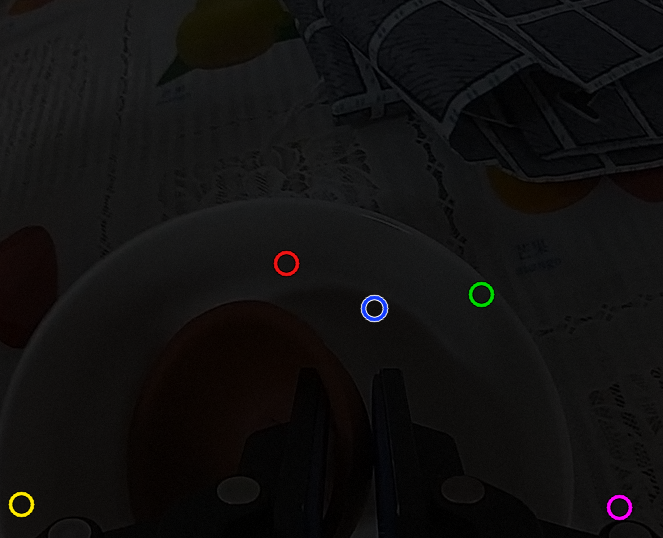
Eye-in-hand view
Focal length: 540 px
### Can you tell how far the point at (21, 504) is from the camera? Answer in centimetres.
9.8 cm

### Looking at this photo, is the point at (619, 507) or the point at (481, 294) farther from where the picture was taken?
The point at (619, 507)

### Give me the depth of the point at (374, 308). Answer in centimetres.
12.6 cm

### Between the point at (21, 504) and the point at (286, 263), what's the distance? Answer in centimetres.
8.5 cm

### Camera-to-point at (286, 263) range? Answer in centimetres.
12.8 cm

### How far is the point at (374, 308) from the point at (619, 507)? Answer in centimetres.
9.5 cm

